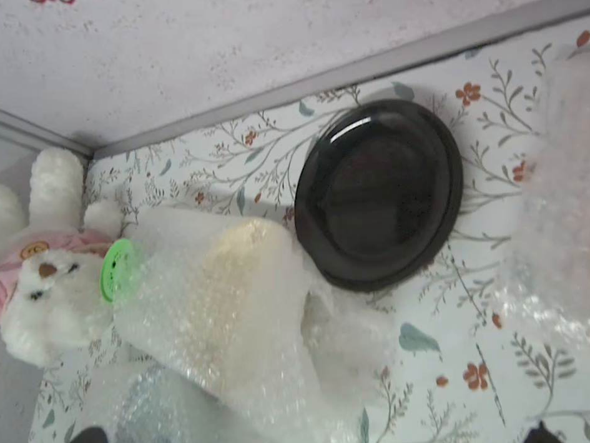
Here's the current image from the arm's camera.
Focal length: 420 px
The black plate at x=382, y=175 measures 14.8 centimetres across.
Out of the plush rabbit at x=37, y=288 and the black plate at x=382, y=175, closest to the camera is the black plate.
